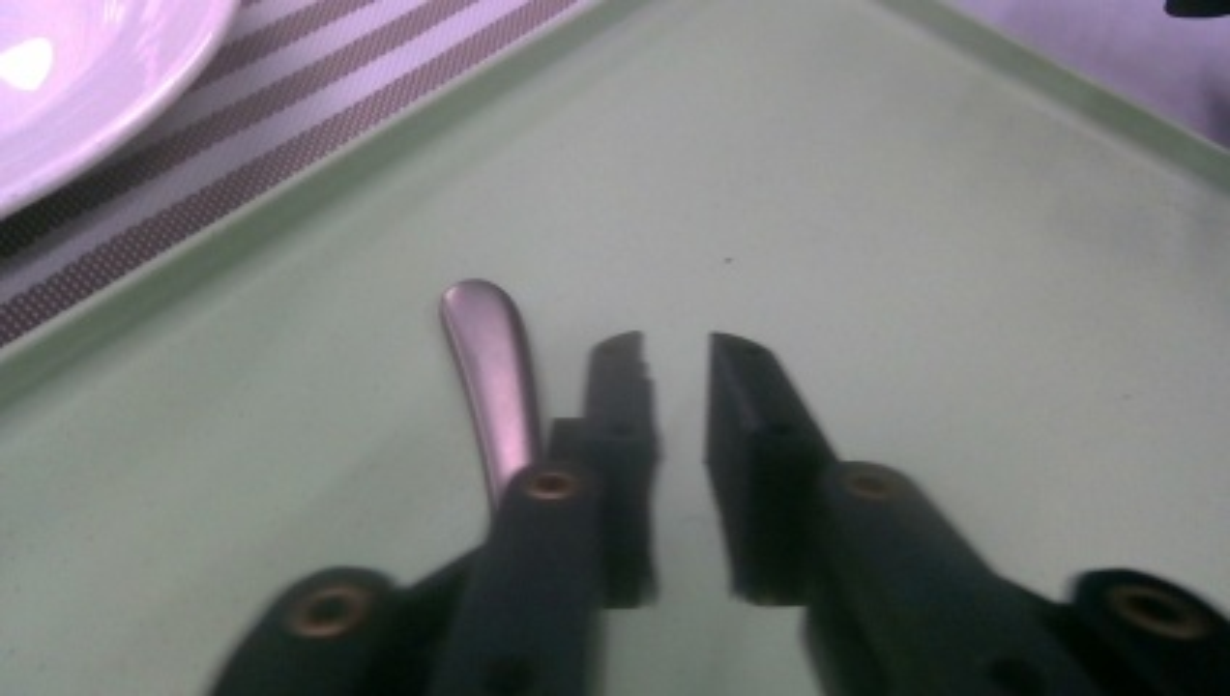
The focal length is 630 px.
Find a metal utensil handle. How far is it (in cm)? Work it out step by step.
Pixel: (488, 361)
Edge pixels: (469, 397), (531, 380)
Apparent size = √((531 - 469)² + (397 - 380)²) = 64 px
Real size ≈ 1.5 cm
Depth = focal length · real size / apparent size = 630 · 1.5 / 64 = 14.8 cm
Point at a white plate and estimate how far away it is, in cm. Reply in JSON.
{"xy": [91, 71], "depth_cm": 16.0}
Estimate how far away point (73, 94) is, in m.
0.156
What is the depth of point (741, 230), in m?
0.188
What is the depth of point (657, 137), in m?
0.201
